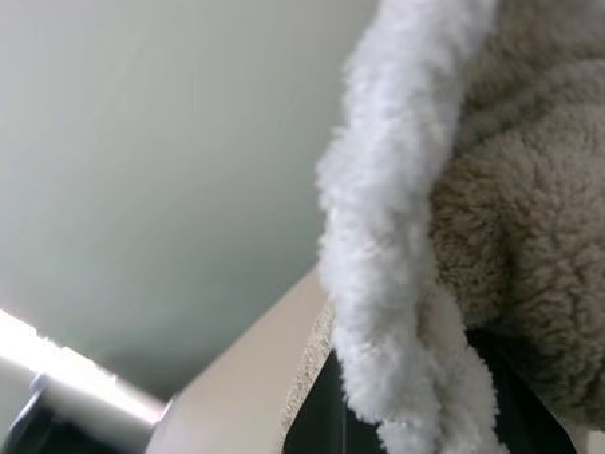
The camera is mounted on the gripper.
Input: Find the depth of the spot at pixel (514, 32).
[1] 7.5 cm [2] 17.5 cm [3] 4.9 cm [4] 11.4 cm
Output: 1
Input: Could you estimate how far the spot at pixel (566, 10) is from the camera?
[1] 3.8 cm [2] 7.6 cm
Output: 2
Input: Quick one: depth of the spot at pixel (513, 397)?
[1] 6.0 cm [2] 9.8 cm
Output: 1
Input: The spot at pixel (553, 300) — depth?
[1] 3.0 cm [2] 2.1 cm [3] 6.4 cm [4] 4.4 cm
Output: 3
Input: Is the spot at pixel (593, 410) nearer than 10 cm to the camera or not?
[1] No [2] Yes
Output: 2
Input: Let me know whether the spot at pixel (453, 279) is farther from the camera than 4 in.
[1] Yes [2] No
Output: 2
